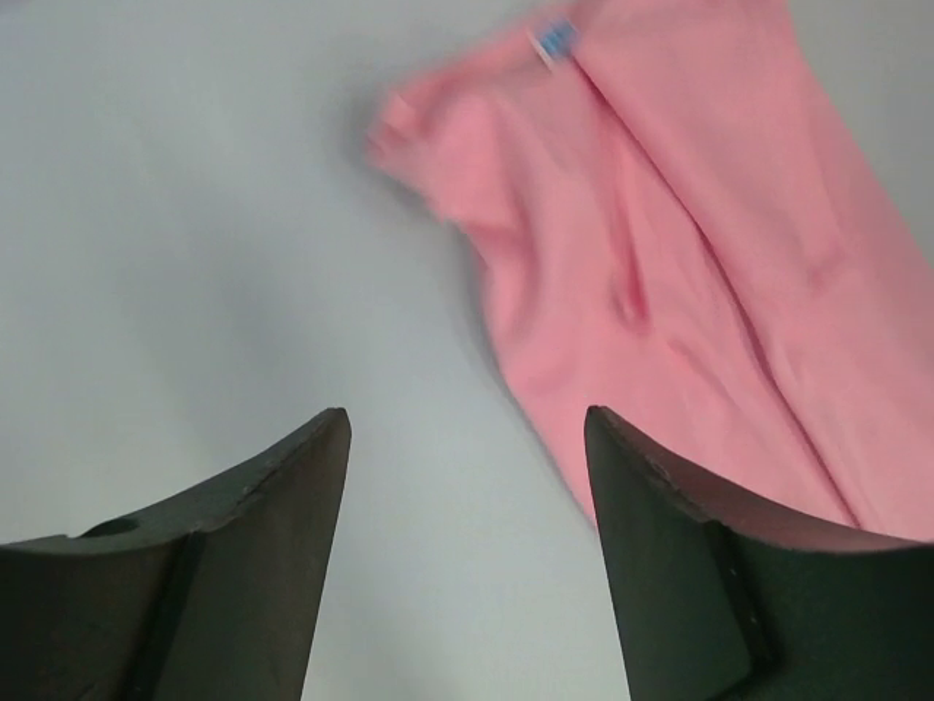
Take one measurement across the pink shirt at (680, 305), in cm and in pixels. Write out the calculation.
Actual size ~ 23.2 cm
Endpoints: (516, 396), (884, 193)
Size in the image = sqrt((884 - 516)**2 + (396 - 193)**2) = 420 px
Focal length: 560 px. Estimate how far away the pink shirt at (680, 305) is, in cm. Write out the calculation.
Distance from the camera = focal length * actual size / size in the image = 560 * 23.2 / 420 = 30.9 cm
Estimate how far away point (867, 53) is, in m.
0.301
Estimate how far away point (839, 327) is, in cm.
30.3
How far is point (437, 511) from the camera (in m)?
0.305
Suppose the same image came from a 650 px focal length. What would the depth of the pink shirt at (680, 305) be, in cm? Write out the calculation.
Distance from the camera = focal length * actual size / size in the image = 650 * 23.2 / 420 = 35.9 cm
